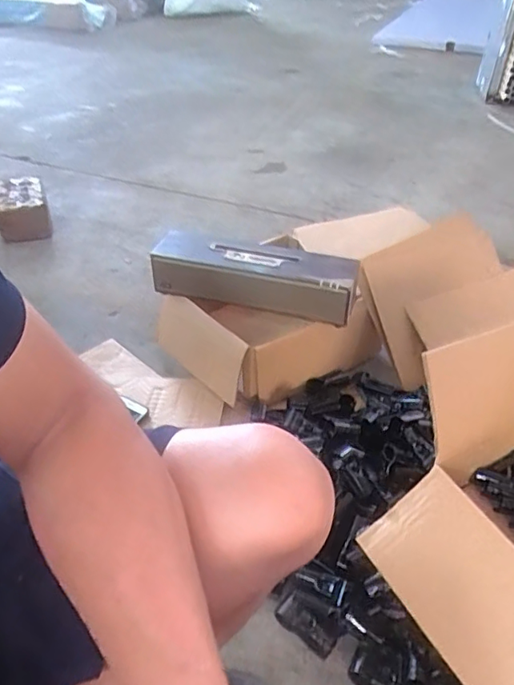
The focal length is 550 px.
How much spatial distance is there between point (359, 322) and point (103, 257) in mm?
812

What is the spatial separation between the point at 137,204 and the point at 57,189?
0.40m

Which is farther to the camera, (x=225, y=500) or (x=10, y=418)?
(x=225, y=500)

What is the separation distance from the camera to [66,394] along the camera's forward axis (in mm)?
356

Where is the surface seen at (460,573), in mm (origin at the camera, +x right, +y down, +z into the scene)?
(223, 252, 601)

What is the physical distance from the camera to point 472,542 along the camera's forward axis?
0.61 metres

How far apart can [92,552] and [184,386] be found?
77.0 cm

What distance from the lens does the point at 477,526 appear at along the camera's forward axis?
0.62 m

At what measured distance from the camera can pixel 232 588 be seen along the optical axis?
0.39 m

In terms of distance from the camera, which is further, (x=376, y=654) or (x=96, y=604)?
(x=376, y=654)

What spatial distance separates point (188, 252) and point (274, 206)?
0.71 m

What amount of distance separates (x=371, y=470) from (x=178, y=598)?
59.7 centimetres

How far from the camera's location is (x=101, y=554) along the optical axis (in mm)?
324

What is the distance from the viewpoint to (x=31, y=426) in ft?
1.15

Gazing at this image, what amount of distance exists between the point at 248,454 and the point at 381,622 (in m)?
0.45

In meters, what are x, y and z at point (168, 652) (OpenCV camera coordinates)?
(-0.046, 0.163, 0.288)

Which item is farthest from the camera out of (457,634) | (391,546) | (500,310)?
(500,310)

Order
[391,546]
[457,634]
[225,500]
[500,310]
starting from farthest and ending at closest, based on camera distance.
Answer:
1. [500,310]
2. [391,546]
3. [457,634]
4. [225,500]

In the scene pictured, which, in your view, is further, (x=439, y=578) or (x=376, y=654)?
(x=376, y=654)

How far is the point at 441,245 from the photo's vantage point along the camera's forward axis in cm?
108.0

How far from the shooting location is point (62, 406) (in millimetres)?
352

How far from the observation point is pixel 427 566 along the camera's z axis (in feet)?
2.02

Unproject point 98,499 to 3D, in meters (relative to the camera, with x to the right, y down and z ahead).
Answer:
(-0.098, 0.097, 0.341)
